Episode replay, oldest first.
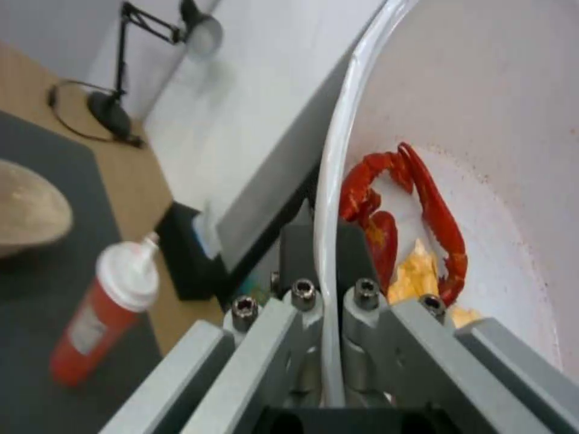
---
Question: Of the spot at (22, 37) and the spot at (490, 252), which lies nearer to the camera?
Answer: spot at (490, 252)

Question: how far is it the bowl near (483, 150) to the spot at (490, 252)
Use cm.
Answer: 5.6

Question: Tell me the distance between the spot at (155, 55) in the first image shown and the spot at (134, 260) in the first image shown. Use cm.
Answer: 93.8

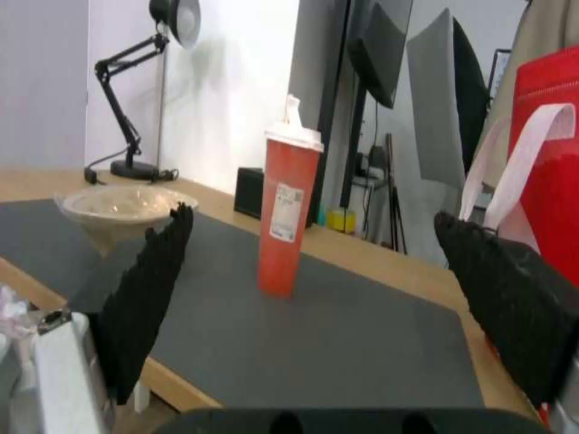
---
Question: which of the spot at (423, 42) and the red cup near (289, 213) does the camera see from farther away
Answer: spot at (423, 42)

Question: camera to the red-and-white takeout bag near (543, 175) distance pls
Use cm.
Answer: 25.7

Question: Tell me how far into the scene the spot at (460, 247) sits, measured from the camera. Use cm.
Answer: 10.8

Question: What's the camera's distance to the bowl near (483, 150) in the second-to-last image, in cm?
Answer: 21.0

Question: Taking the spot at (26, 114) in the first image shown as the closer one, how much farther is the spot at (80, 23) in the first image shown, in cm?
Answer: 49.9

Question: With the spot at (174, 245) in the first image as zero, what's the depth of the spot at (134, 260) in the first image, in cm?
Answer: -36.3

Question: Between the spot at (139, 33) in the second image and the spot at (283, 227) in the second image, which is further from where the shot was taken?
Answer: spot at (139, 33) in the second image

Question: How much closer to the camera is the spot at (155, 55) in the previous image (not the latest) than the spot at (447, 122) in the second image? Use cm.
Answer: 42.6

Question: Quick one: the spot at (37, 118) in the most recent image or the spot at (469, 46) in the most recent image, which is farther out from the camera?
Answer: spot at (469, 46) in the most recent image

